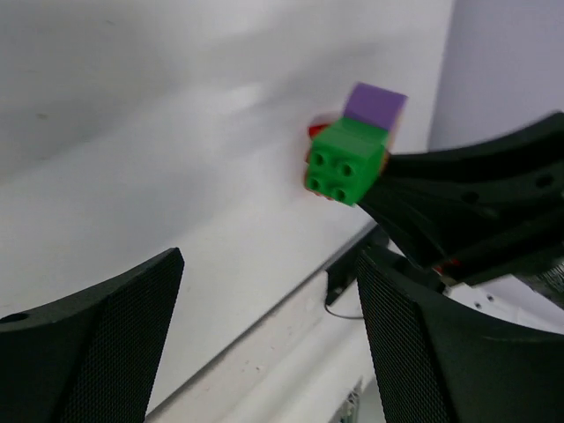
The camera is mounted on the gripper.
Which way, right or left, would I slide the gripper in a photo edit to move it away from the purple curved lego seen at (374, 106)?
left
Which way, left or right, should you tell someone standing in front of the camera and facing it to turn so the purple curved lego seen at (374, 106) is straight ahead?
left
